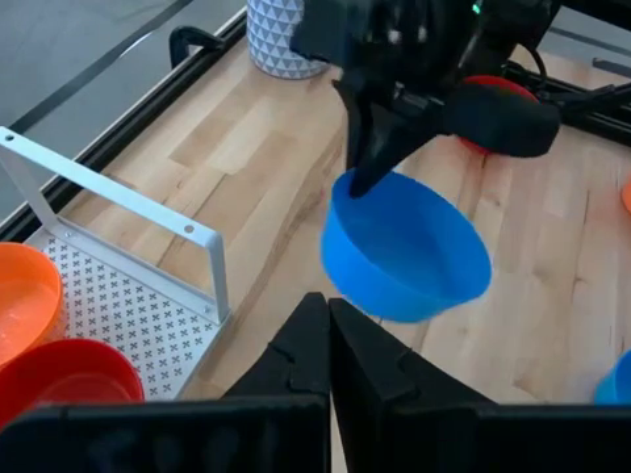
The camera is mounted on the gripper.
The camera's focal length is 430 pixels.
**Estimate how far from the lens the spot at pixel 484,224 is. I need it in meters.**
0.508

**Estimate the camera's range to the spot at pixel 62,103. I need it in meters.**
1.752

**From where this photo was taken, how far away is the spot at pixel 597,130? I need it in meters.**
0.624

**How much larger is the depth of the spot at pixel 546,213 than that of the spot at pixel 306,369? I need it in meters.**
0.462

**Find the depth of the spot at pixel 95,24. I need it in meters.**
2.104

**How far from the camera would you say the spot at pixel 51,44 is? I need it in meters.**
1.978

